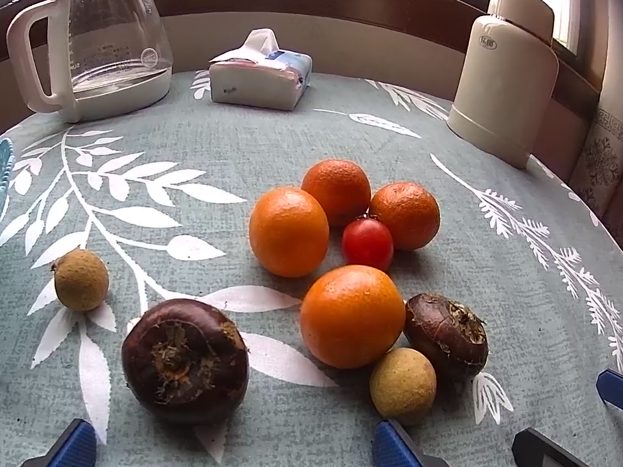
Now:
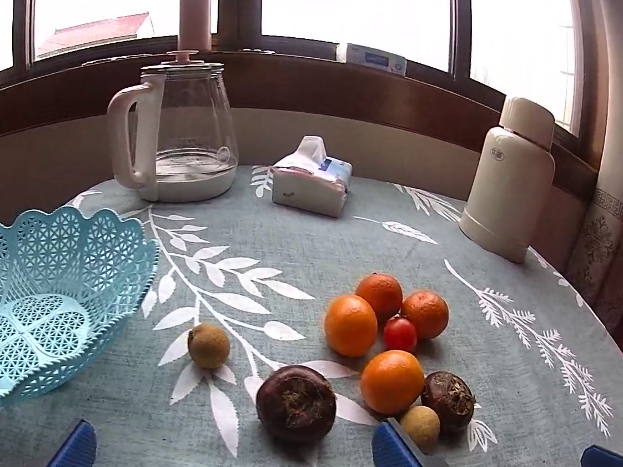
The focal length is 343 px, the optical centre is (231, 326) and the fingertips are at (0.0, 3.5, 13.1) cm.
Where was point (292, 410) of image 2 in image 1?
[169, 374]
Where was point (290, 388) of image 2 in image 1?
[164, 339]
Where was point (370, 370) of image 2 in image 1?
[312, 297]
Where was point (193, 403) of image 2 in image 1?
[57, 365]
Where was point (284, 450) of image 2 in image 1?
[172, 434]
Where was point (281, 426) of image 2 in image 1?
[153, 400]
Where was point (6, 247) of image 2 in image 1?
out of view
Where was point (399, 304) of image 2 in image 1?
[366, 201]
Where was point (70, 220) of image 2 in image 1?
out of view
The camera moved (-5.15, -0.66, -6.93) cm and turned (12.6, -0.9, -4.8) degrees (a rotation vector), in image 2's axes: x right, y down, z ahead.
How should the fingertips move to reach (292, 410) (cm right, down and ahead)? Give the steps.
Same point in image 1: (169, 374)
Lens distortion: small
With the camera's turn undone = (169, 374) rotated by (-12.6, 0.9, 4.8) degrees = (164, 449)
Parallax in x = 164 - 292 = -128 px
Pixels from centre = 164 - 231 = -67 px
Depth = (focal length · move right - pixels from centre · move ahead) / parallax = (343 · (-5.15) - (-67) · (-6.93)) / (-128) = (-1766.45 - 464.31) / (-128) = -2230.76 / (-128) = 17.4 cm
Right of the camera ≈ 3.2 cm
Down from the camera ≈ 4.4 cm
From the fingertips = (right, down, depth) - fingertips = (3.2, 4.4, 17.4) - (0.0, 3.5, 13.1) = (3.2, 0.9, 4.3) cm
Would closing now pinch that exact spot? no
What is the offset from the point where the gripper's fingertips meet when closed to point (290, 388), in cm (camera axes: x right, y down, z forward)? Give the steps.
Same point in image 1: (164, 339)
Lens distortion: small
With the camera's turn undone = (164, 339) rotated by (-12.6, 0.9, 4.8) degrees = (163, 410)
Parallax in x = 163 - 290 = -127 px
Pixels from centre = 163 - 231 = -68 px
Depth = (focal length · move right - pixels from centre · move ahead) / parallax = (343 · (-5.15) - (-68) · (-6.93)) / (-127) = (-1766.45 - 471.24) / (-127) = -2237.69 / (-127) = 17.6 cm
Right of the camera = (x - centre x) · depth / focal length = (290 - 231) · 17.6 / 343 = 3.0 cm
Down from the camera = (y - centre y) · depth / focal length = (388 - 326) · 17.6 / 343 = 3.2 cm
From the fingertips = (right, down, depth) - fingertips = (3.0, 3.2, 17.6) - (0.0, 3.5, 13.1) = (3.0, -0.3, 4.5) cm
Would closing now pinch that exact spot? no
